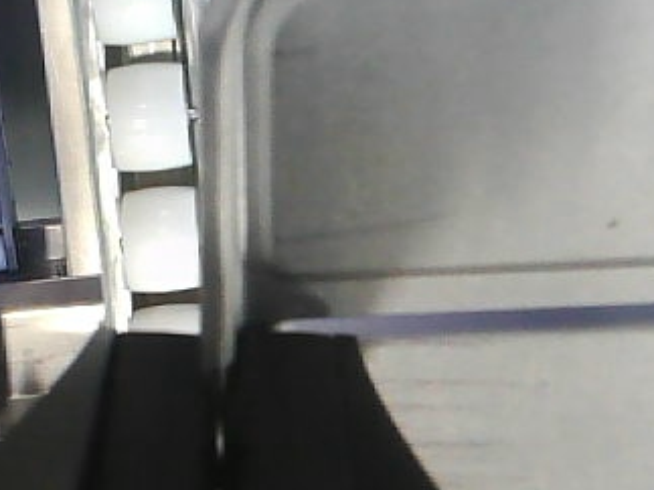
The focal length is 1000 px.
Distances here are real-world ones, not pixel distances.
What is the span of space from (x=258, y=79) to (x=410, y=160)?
21 millimetres

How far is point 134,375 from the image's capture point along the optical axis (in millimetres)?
103

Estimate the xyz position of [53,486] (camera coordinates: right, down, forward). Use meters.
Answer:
(-0.022, 0.020, 0.080)

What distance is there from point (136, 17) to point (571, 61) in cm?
15.2

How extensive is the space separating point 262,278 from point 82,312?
198 mm

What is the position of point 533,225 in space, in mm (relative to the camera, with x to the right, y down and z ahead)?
(25, -3, 128)

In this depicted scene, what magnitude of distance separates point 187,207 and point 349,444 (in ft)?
0.56

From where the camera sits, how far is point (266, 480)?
83mm

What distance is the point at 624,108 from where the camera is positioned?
0.413ft

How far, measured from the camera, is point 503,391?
13.9cm

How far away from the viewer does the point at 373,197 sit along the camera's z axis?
0.400 feet

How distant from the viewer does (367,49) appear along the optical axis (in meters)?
0.12

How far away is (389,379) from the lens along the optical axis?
13.5cm

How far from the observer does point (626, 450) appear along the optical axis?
144mm

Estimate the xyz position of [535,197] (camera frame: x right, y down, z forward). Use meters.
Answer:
(0.025, -0.006, 0.127)

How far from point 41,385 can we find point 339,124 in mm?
215

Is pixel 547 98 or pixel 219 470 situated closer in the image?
pixel 219 470

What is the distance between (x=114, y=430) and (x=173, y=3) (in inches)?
6.88

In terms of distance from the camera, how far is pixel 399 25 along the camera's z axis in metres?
0.12

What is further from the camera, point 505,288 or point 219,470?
point 505,288
